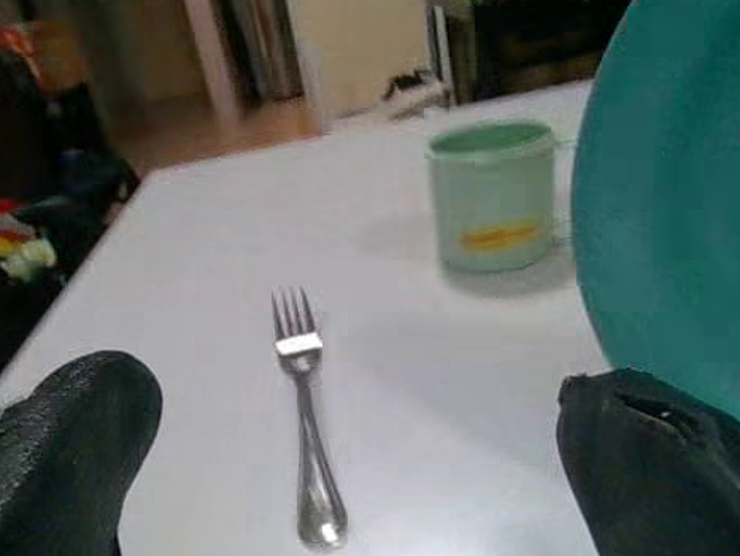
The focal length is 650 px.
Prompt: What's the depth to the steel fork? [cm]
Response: 32.5 cm

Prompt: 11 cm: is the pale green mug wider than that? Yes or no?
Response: No

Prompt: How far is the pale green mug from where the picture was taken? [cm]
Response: 39.3 cm

